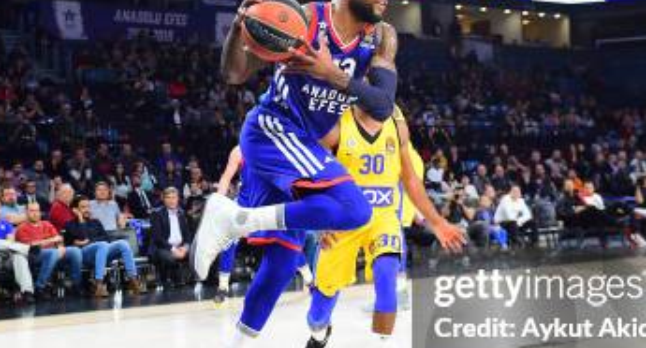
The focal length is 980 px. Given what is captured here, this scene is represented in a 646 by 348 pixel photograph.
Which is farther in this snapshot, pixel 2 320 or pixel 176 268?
pixel 176 268

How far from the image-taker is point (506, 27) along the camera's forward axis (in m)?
34.4

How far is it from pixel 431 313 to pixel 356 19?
391 cm

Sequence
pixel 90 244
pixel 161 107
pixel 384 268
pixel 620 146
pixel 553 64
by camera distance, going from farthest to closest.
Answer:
pixel 553 64 > pixel 620 146 > pixel 161 107 > pixel 90 244 > pixel 384 268

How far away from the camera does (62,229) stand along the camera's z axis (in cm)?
1039

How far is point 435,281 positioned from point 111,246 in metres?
3.45

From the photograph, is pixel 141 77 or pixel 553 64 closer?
pixel 141 77

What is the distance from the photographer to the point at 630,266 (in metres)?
11.9

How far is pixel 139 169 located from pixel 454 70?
590 inches

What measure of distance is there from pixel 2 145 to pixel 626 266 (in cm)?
851

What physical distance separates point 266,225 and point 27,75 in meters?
13.9

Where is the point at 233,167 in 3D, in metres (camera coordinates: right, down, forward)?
(-0.80, -0.06, 8.78)

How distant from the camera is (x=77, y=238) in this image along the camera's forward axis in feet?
33.8

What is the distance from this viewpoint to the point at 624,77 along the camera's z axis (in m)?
32.2

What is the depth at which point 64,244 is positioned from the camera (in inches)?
407

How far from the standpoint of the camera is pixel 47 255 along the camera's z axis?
980cm

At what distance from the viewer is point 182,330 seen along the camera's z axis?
7177 millimetres

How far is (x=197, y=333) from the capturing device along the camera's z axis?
22.8 feet

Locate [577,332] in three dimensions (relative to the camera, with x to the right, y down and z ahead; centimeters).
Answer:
(177, 110, 685)

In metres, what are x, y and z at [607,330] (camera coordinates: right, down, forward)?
(2.05, 1.13, 7.09)

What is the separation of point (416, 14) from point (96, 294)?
21.9 m

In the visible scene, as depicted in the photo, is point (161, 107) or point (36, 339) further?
point (161, 107)

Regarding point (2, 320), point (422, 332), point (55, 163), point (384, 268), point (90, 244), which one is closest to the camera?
point (384, 268)
